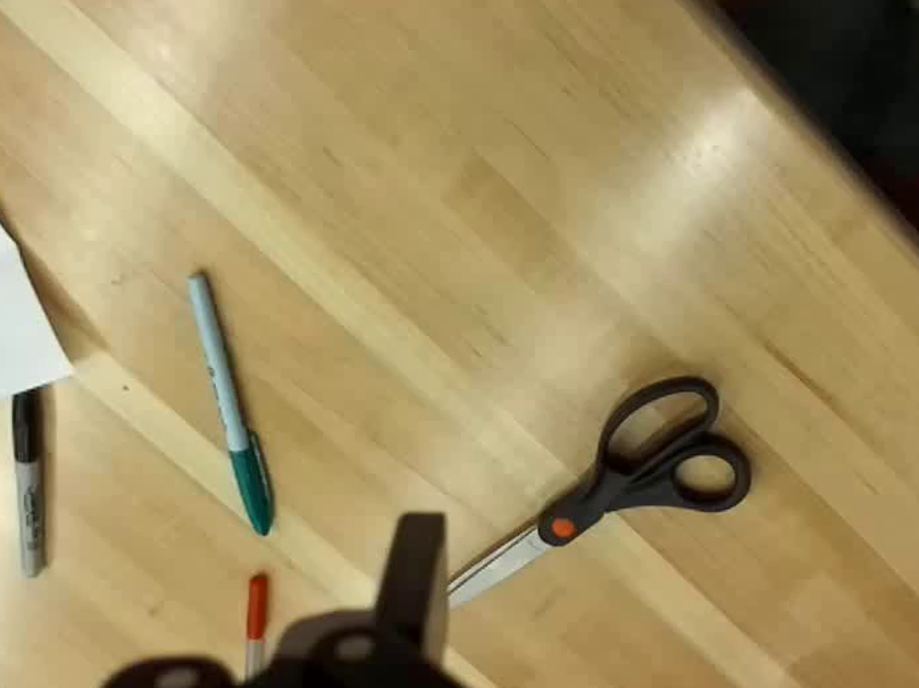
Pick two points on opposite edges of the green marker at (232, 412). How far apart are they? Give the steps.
Actual span ~ 13.5 cm
Endpoints: (193, 275), (267, 532)
Span in pixels = sqrt((267 - 193)**2 + (532 - 275)**2) = 267 px
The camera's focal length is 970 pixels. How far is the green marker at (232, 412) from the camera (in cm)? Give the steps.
Distance = focal length * actual span / span in pixels = 970 * 13.5 / 267 = 49.0 cm
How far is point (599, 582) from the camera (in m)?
0.484
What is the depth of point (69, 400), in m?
0.499
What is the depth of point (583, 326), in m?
0.420
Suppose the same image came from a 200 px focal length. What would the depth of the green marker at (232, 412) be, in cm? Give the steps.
Distance = focal length * actual span / span in pixels = 200 * 13.5 / 267 = 10.1 cm
